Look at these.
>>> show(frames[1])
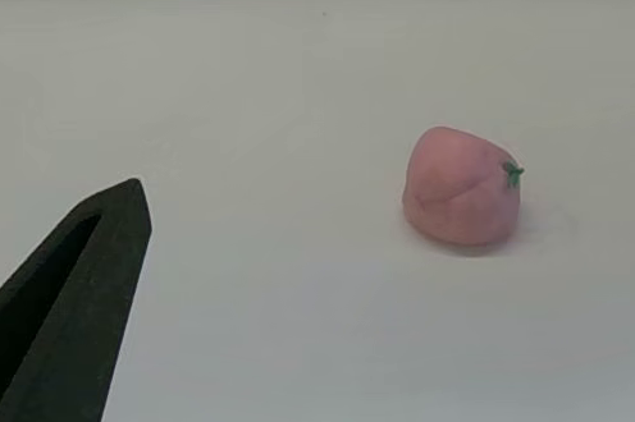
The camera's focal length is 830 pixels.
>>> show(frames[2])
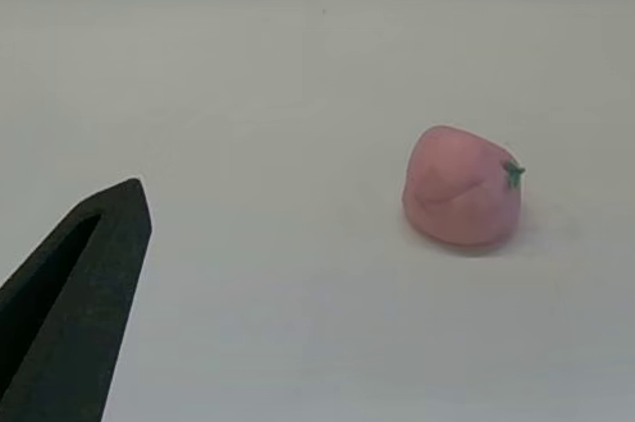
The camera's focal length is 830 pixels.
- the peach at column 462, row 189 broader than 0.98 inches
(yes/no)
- Yes.
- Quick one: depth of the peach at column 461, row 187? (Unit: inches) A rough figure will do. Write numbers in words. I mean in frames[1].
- Fifteen inches.
